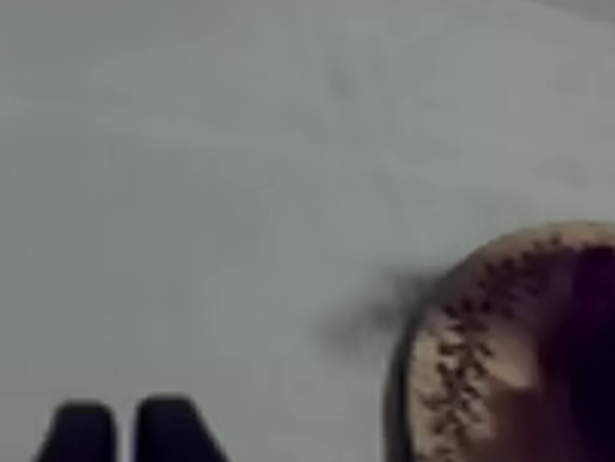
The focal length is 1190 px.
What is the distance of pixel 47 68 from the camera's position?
50.4 cm

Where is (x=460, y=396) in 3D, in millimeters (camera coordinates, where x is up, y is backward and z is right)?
(-59, -420, 55)

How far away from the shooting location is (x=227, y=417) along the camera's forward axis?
0.389 metres

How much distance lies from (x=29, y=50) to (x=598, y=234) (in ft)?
0.881

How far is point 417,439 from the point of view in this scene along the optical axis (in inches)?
15.41

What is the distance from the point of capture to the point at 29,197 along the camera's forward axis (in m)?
0.433

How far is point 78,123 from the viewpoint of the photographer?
1.575 ft

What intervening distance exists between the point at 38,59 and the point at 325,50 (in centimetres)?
16.0

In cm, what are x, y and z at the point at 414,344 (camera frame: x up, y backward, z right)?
(-4.1, -43.1, 3.9)

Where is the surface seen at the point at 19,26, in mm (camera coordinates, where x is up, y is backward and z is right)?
(93, -521, -130)

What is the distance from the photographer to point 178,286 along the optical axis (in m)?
0.428

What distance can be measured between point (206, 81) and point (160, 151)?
66 mm

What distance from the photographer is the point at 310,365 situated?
421 mm

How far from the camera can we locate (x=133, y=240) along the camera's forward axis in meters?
0.437

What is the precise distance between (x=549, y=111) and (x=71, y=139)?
0.942 ft

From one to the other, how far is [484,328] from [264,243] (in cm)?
9.3

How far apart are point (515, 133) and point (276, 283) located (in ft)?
0.691

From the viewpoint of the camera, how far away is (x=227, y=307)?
1.403 feet
